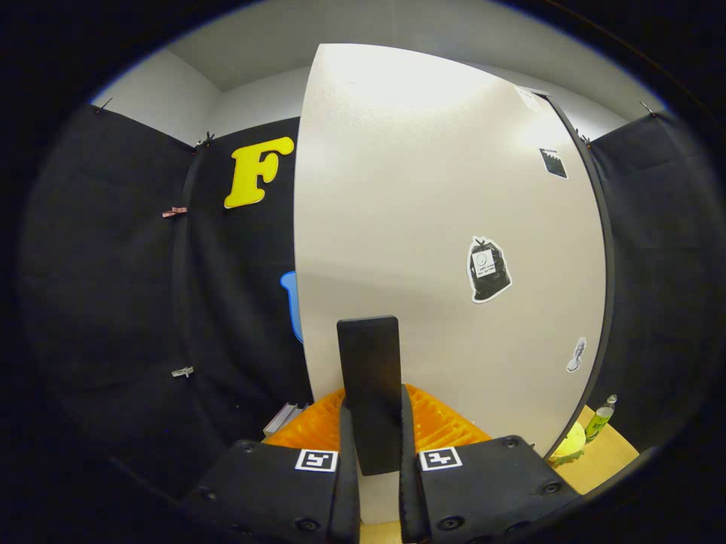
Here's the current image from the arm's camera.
For this image, is the surface at <280, 353> less than 1m away from the camera?
A) Yes B) No
A) Yes

For this image, is the surface at <262, 367> less than 0.34m away from the camera?
A) Yes B) No
B) No

For this image, is the surface at <252, 393> less than 1.3m away from the camera?
A) Yes B) No
A) Yes

For this image, is the surface at <292, 347> less than 0.4m away from the camera?
A) No B) Yes
A) No

